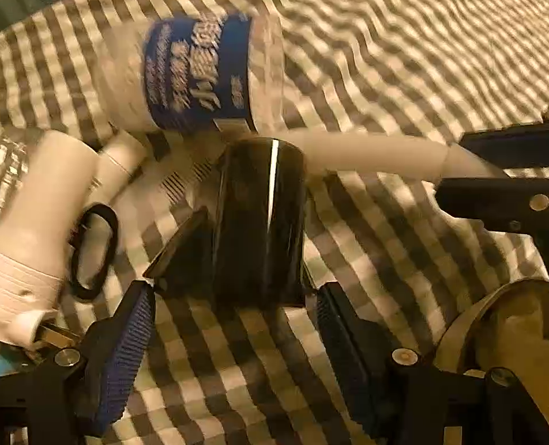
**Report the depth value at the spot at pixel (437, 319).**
~14.1 centimeters

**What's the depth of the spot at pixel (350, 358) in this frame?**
~8.8 centimeters

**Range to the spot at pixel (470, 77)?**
~19.5 centimeters

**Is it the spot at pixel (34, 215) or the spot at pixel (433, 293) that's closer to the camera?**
The spot at pixel (34, 215)

